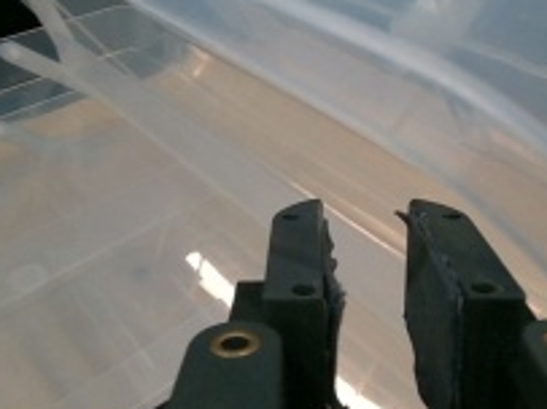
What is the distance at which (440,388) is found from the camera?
0.080 meters

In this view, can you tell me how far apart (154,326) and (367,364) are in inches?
5.16

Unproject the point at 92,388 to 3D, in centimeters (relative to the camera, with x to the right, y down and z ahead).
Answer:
(-9.9, 10.3, 33.2)

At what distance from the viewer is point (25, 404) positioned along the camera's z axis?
328 mm

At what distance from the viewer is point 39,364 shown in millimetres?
347

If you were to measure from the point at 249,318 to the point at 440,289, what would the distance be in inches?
1.06

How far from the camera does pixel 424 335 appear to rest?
8.7cm

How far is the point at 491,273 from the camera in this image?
8.0 centimetres

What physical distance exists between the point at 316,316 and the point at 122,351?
29.9 cm

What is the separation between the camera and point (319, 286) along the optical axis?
80 mm

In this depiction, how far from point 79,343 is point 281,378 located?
1.055 feet

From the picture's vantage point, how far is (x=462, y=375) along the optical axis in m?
0.075

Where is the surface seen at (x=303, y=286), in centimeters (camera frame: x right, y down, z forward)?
(0.4, 1.1, 8.0)

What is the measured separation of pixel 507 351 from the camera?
0.074m
